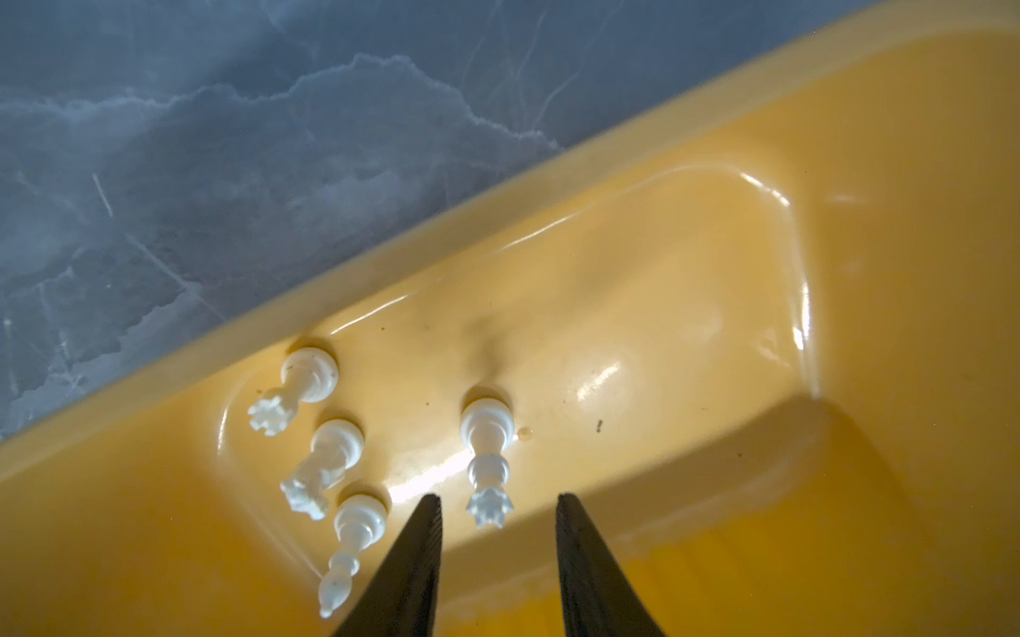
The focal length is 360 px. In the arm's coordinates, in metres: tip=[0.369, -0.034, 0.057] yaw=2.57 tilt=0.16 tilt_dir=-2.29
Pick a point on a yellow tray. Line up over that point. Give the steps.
Yellow tray: at (728, 299)
Going straight down, the gripper lands at: (494, 500)
Gap right in the image: about 0.082 m
Gap up in the image: about 0.041 m
Image right, in the arm's axes = (cos(yaw), sin(yaw)) = (cos(2.57), sin(2.57)) = (-0.841, 0.541)
Image up, in the arm's axes = (-sin(yaw), cos(yaw)) = (-0.541, -0.841)
Move = gap right * image right + gap up * image up = 0.082 * (-0.841, 0.541) + 0.041 * (-0.541, -0.841) = (-0.091, 0.010) m
New position = tip + move = (0.369, -0.034) + (-0.091, 0.010) = (0.278, -0.024) m
Distance to move = sqrt((-0.091)^2 + 0.010^2) = 0.092 m
Lined up before moving (within 0.02 m)? 0.092 >= 0.02, so no
